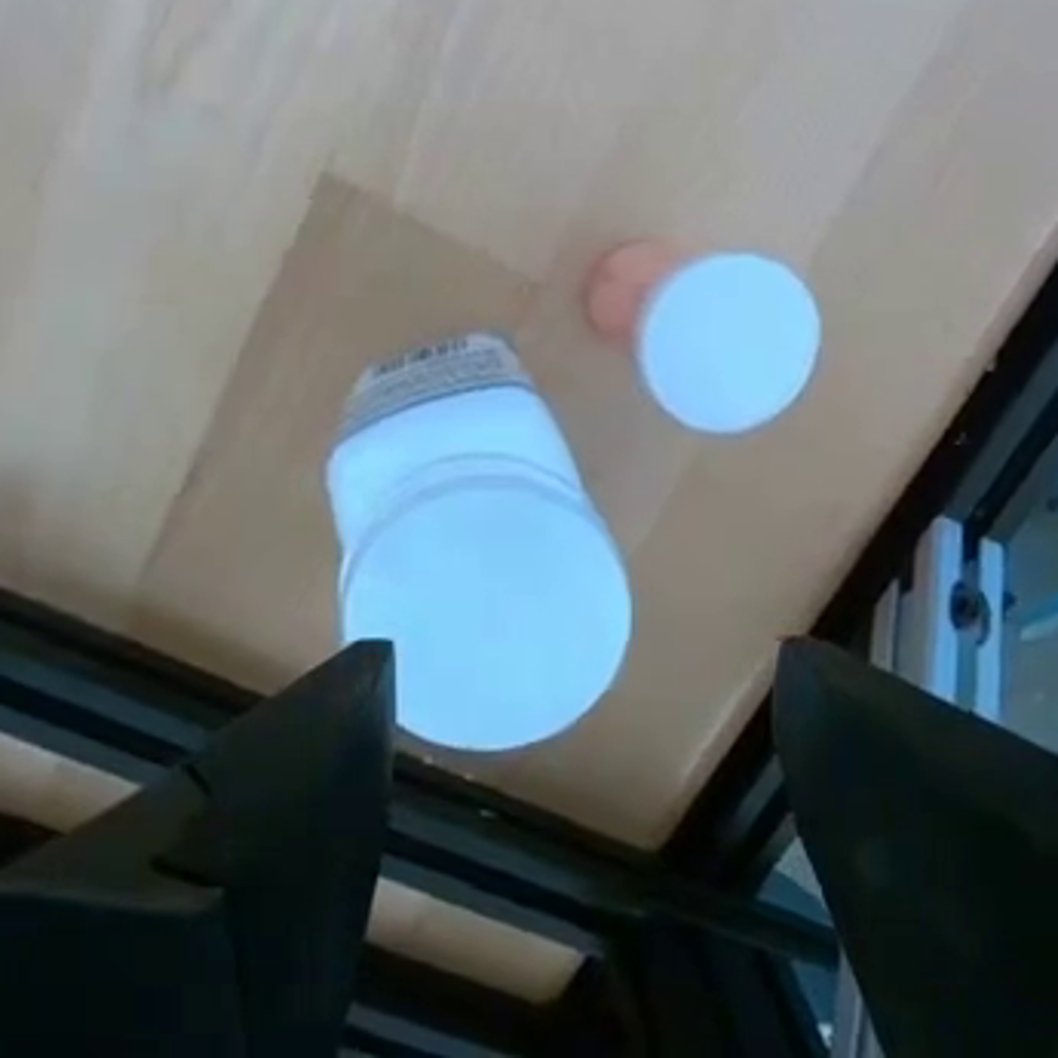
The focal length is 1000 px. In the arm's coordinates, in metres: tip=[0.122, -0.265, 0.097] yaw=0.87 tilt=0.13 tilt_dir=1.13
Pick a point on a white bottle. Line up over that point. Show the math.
White bottle: pixel (483, 556)
Going straight down, the gripper lands at: (544, 606)
Offset right in the picture: about -0.009 m
Offset up in the picture: about 0.007 m
Picture right, in the arm's axes = (cos(yaw), sin(yaw)) = (cos(0.87), sin(0.87)) = (0.645, 0.764)
Picture up, in the arm's axes = (-sin(yaw), cos(yaw)) = (-0.764, 0.645)
Move = offset right * picture right + offset up * picture up = -0.009 * (0.645, 0.764) + 0.007 * (-0.764, 0.645) = (-0.011, -0.002) m
New position = tip + move = (0.122, -0.265) + (-0.011, -0.002) = (0.111, -0.267) m
Length of the move = sqrt((-0.011)^2 + (-0.002)^2) = 0.011 m
Lined up already (within 0.02 m)? 0.011 < 0.02, so yes
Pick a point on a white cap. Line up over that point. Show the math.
White cap: pixel (728, 332)
Going straight down, the gripper lands at: (544, 606)
Offset right in the picture: about 0.030 m
Offset up in the picture: about 0.033 m
Picture right, in the arm's axes = (cos(yaw), sin(yaw)) = (cos(0.87), sin(0.87)) = (0.645, 0.764)
Picture up, in the arm's axes = (-sin(yaw), cos(yaw)) = (-0.764, 0.645)
Move = offset right * picture right + offset up * picture up = 0.030 * (0.645, 0.764) + 0.033 * (-0.764, 0.645) = (-0.006, 0.044) m
New position = tip + move = (0.122, -0.265) + (-0.006, 0.044) = (0.116, -0.221) m
Length of the move = sqrt((-0.006)^2 + 0.044^2) = 0.044 m
Lined up already (within 0.02 m)? 0.044 >= 0.02, so no
